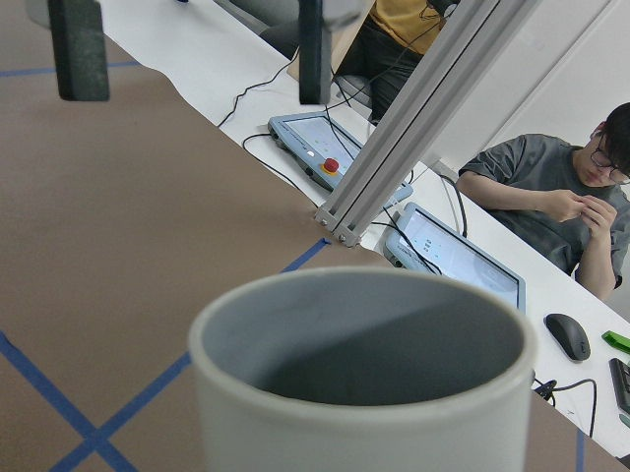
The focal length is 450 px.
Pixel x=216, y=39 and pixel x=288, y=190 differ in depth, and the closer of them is pixel x=288, y=190.
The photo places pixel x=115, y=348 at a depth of 361 millimeters.
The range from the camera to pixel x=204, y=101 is 915 millimeters.
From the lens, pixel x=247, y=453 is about 93 millimeters away.
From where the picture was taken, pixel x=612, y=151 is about 1240 millimeters away.
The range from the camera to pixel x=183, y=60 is 997 millimeters.
